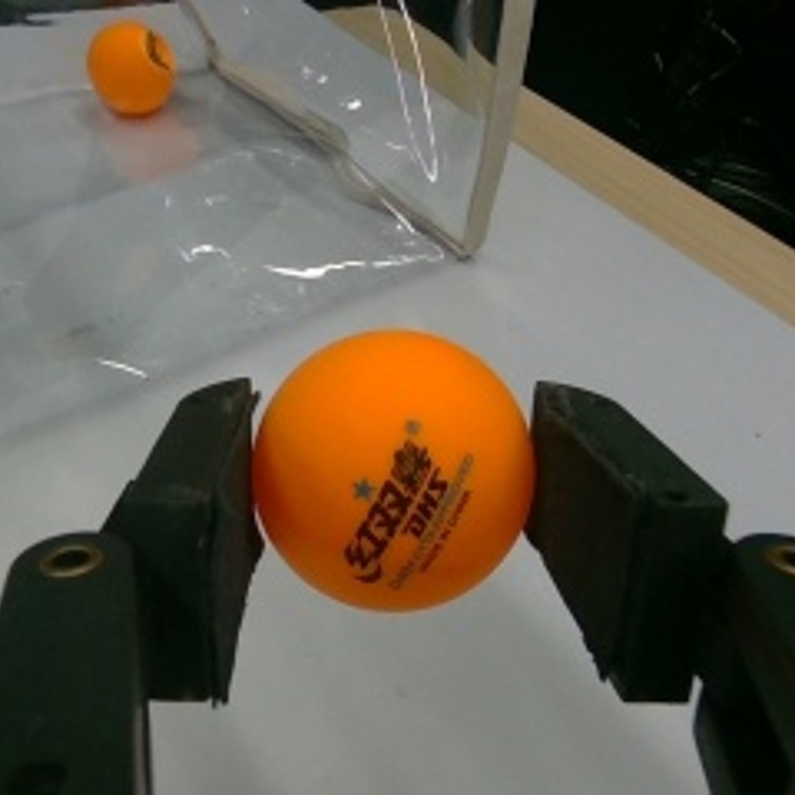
<question>From this vantage point, how far off is the ball @ (389, 455) in centimetres?</question>
<answer>8 cm</answer>
<question>Not the length, the width: how wide is the ball @ (389, 455) in centimetres?</question>
<answer>4 cm</answer>
